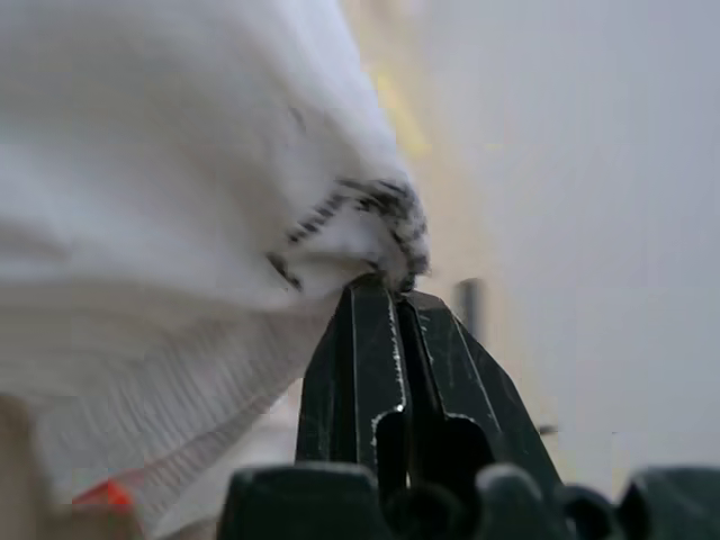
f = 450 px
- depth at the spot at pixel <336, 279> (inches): 4
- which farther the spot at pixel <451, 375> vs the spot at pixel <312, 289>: spot at pixel <312, 289>
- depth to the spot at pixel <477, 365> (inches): 3
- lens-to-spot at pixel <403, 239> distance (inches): 3
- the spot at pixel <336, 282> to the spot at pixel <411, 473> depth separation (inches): 1
